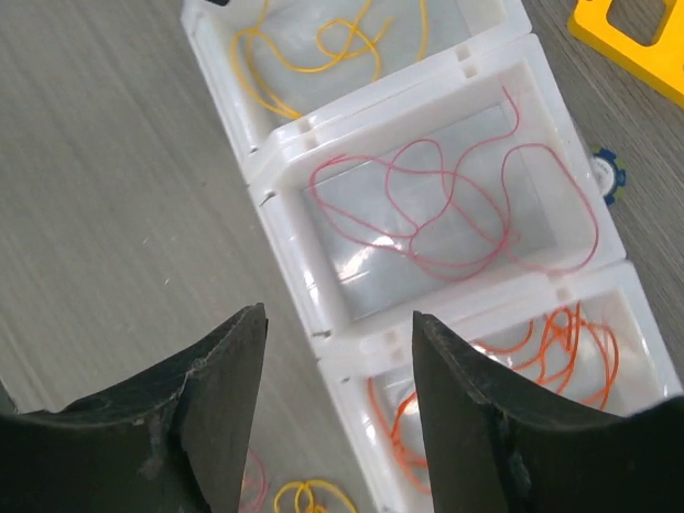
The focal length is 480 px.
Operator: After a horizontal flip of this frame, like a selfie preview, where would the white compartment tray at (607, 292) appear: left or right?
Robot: left
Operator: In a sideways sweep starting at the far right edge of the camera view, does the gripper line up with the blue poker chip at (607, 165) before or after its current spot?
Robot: before
